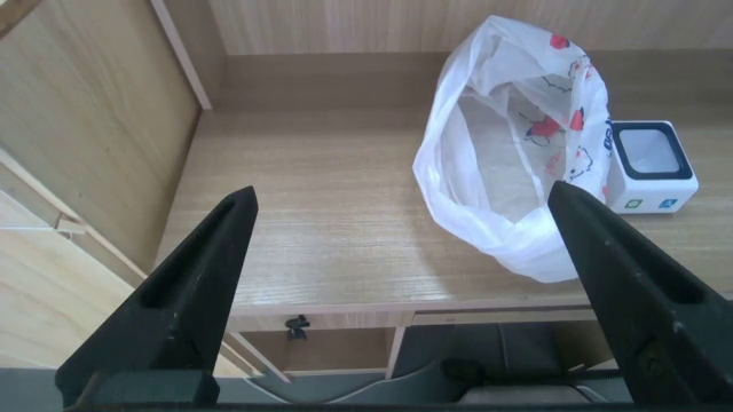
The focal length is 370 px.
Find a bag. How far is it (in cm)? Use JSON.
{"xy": [518, 131], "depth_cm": 57.4}
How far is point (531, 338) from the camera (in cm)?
112.2
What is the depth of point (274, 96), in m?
0.617
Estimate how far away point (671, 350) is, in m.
0.075
